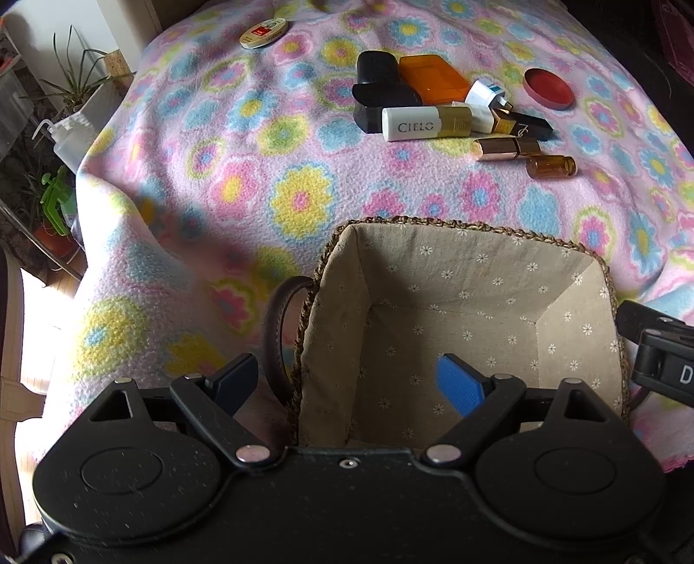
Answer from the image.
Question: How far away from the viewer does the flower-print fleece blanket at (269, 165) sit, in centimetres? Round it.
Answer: Its depth is about 27 centimetres.

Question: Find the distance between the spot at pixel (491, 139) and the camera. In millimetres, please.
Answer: 240 millimetres from the camera.

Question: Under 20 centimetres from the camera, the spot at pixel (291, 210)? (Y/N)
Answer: N

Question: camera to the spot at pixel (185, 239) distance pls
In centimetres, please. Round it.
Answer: It's 29 centimetres away.

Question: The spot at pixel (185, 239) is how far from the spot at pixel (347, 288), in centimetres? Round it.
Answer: My estimate is 18 centimetres.

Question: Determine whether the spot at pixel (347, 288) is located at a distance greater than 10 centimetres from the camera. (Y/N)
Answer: Y

